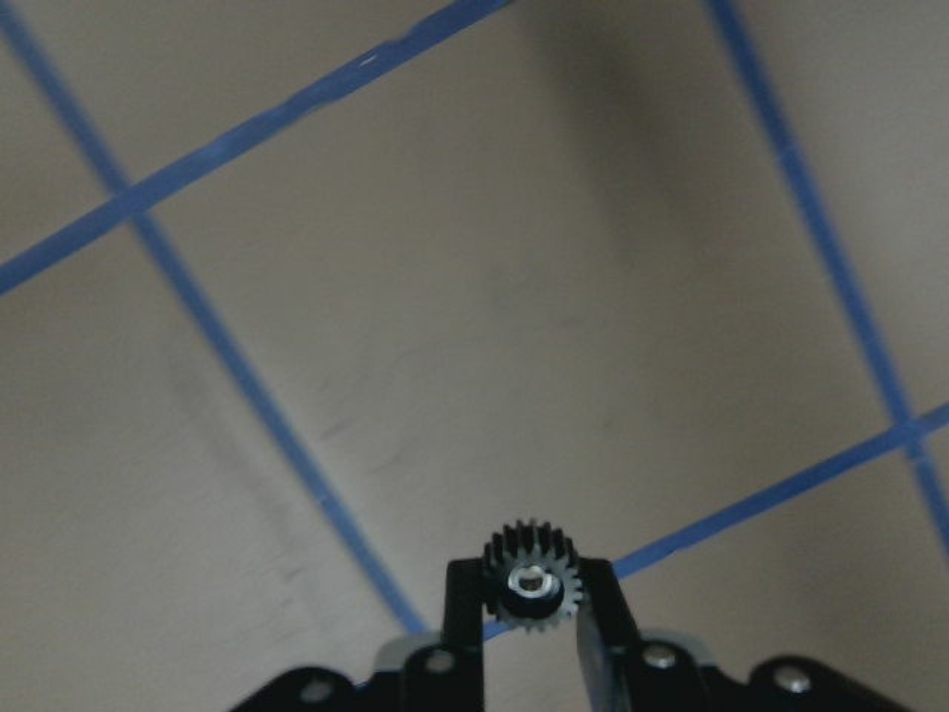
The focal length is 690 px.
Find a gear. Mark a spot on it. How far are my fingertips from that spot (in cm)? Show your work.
Where the fingertips would meet: at (528, 604), depth ≈ 16.0 cm
Gear: at (536, 586), depth ≈ 14.2 cm
Forward = object depth − fingertip depth = 14.2 − 16.0 = -1.8 cm
Right of the fingertips ≈ 0.0 cm
Down from the fingertips ≈ -1.0 cm
Total distance = √(forward² + right² + down²) = √((-1.8)² + 0.0² + (-1.0)²) = 2.1 cm
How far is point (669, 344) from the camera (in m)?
0.287
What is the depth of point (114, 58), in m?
0.255
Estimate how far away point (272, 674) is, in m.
0.322
